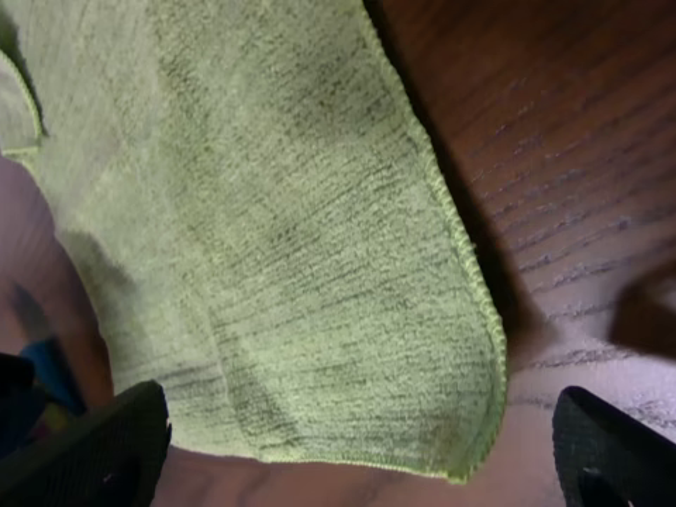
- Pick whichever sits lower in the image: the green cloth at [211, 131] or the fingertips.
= The fingertips.
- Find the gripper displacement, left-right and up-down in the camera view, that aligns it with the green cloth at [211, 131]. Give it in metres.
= 0.056 to the left; 0.040 up
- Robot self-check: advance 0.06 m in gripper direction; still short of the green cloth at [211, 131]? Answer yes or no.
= Yes.
